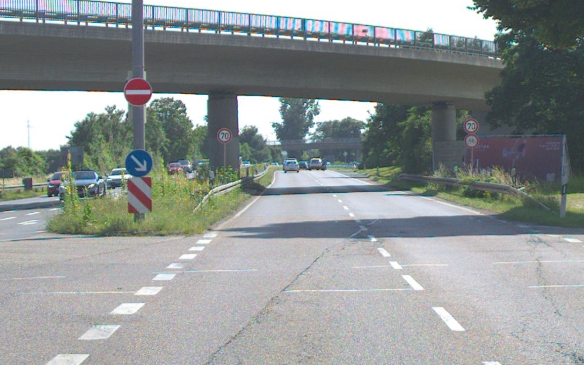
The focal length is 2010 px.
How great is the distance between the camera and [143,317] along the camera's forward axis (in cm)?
2000

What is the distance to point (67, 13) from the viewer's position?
77.2 m

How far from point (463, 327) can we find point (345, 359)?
3205mm

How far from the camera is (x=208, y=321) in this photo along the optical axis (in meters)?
19.3

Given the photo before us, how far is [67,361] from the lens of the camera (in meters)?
15.4

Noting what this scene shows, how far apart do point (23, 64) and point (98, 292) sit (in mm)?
57400

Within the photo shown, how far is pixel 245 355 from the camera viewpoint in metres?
16.0

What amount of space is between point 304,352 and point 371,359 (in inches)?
27.4

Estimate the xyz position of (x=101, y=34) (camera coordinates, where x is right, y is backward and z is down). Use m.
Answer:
(-7.40, -78.64, -5.70)

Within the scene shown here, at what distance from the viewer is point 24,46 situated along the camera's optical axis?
79867 mm

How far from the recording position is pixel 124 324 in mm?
19184

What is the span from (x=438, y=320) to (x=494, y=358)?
376cm

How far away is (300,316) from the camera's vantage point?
2012cm

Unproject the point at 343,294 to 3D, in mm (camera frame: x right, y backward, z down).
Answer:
(608, -23521, 1302)

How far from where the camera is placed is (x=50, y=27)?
76.1 meters

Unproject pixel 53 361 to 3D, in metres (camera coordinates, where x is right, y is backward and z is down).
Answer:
(-1.83, -15.48, 1.37)

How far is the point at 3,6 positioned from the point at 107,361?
199 feet
